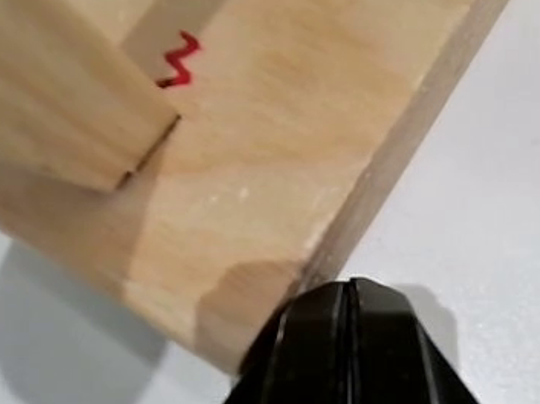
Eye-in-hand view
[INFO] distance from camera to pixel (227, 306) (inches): 3.5
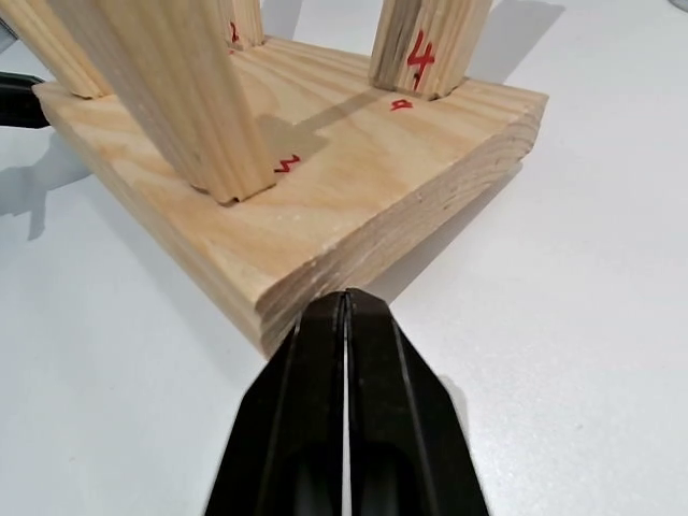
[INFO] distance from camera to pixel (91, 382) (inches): 6.8
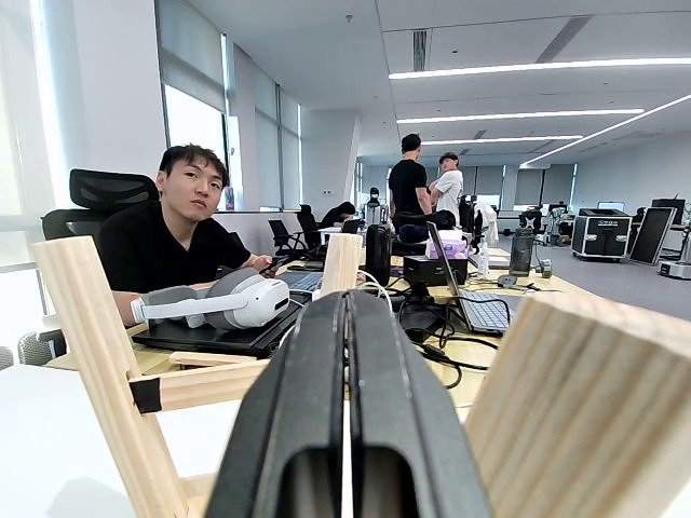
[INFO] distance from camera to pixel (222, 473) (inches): 2.1
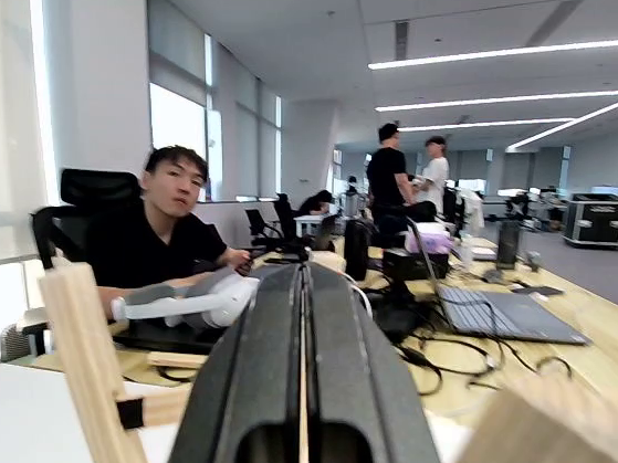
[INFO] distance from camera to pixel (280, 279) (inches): 3.5
